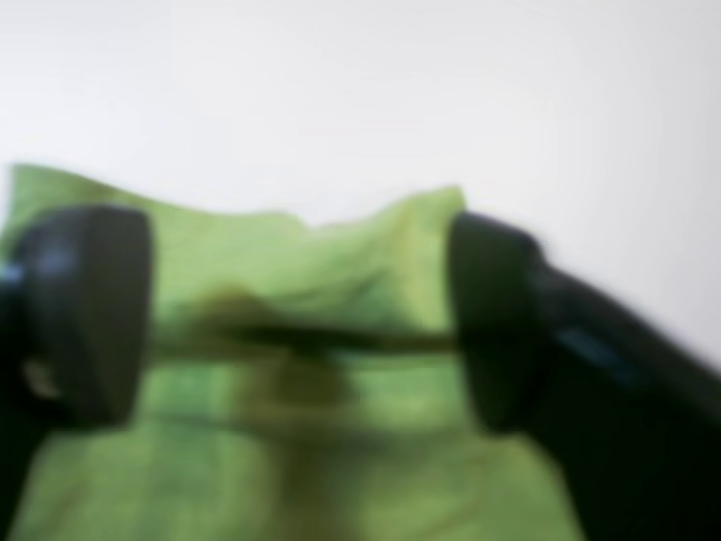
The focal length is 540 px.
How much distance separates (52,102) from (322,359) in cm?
11.6

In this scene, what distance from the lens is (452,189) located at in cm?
17.4

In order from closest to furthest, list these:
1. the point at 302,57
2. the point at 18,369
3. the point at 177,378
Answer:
the point at 18,369
the point at 177,378
the point at 302,57

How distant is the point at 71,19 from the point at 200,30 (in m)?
0.041

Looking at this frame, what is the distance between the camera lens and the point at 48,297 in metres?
0.067

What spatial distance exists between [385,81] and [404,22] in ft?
0.071

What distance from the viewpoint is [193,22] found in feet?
0.553

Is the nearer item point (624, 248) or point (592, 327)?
point (592, 327)

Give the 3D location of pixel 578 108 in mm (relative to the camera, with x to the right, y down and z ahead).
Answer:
(70, -52, 185)

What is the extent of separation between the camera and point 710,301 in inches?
7.17

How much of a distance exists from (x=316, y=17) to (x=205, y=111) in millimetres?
48

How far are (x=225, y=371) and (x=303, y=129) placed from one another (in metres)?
0.081

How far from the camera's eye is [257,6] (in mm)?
173

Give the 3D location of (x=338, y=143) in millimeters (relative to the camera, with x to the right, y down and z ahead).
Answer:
(-7, -40, 171)

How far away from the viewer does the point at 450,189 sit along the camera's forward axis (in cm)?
17.4

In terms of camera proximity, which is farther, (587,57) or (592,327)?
(587,57)

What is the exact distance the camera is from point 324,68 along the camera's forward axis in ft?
0.568

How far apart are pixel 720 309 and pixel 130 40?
20.4 cm

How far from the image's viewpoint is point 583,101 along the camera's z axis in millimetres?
185

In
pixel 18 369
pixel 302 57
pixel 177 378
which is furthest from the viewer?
pixel 302 57

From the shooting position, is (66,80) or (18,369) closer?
(18,369)

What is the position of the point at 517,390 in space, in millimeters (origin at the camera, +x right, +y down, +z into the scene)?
(23, 18, 82)

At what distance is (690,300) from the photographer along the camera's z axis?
0.594 feet
